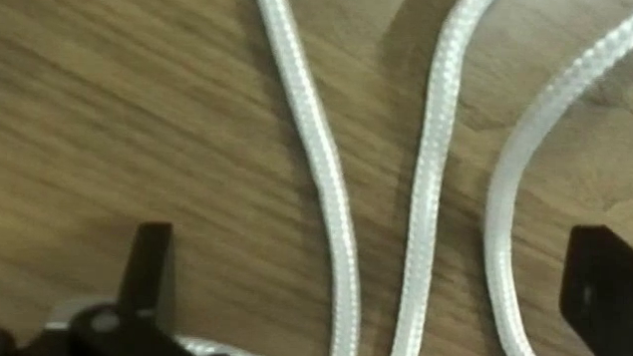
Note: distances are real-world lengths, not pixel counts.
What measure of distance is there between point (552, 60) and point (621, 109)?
0.03m

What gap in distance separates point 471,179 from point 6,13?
4.52 inches

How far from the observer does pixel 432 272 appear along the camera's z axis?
0.19 metres

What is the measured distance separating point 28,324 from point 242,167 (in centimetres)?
6.0

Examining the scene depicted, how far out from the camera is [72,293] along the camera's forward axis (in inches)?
6.33

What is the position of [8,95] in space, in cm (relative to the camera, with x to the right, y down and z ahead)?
(-6.3, -1.7, 14.4)

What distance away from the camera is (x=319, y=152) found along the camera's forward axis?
0.544ft

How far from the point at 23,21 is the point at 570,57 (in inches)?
5.03

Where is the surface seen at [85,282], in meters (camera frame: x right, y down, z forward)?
(-0.052, 0.024, 0.161)

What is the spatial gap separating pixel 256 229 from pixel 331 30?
0.05 meters

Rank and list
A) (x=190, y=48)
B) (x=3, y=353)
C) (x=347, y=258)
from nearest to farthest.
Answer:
(x=3, y=353), (x=190, y=48), (x=347, y=258)

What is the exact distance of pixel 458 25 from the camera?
0.17 metres

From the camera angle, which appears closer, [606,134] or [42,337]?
[42,337]

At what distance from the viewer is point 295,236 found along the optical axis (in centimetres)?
17.5

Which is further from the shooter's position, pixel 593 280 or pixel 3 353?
pixel 593 280

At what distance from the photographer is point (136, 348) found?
0.11 metres

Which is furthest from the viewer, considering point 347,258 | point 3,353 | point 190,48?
point 347,258

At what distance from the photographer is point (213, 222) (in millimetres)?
167

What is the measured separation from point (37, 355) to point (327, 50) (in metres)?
0.09

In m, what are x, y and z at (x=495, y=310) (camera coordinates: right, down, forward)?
(0.046, 0.034, 0.197)

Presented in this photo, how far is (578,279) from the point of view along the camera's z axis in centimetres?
16.2

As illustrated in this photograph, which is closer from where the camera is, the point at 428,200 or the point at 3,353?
the point at 3,353

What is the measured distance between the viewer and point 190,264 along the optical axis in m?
0.17
